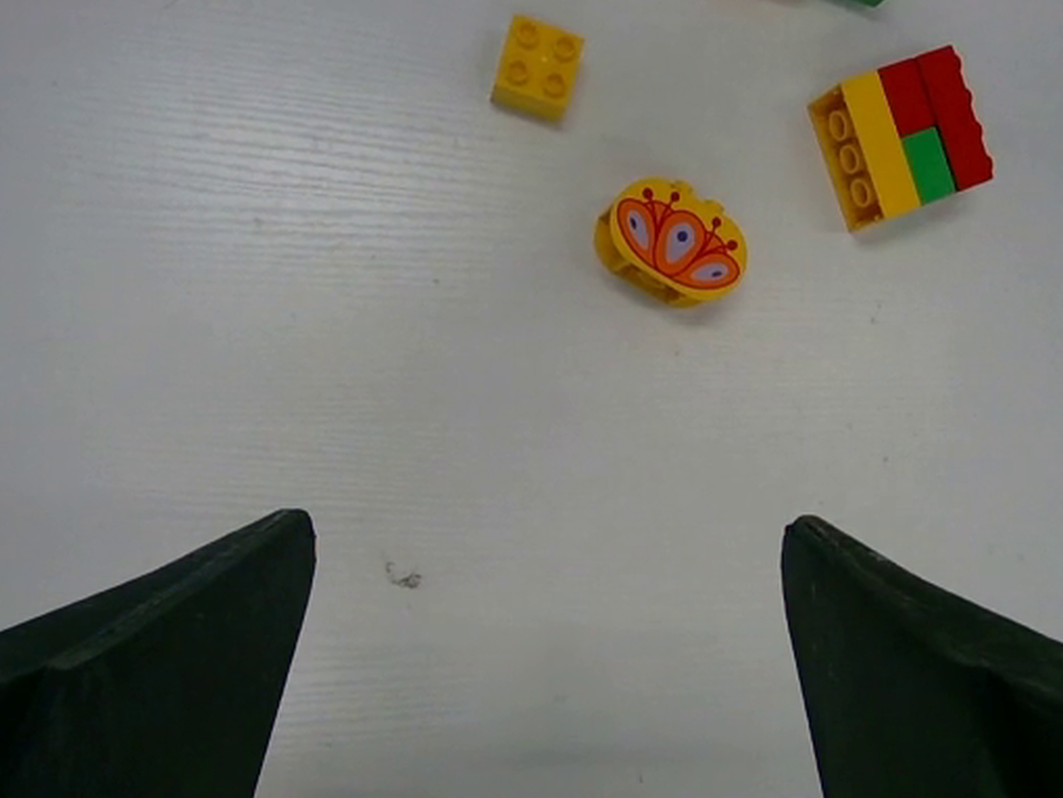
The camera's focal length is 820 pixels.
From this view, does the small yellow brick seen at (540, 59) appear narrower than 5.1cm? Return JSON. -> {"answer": true}
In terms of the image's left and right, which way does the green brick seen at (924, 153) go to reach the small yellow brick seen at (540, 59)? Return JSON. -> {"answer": "left"}
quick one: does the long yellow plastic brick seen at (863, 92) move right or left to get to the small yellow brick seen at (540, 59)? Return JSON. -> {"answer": "left"}
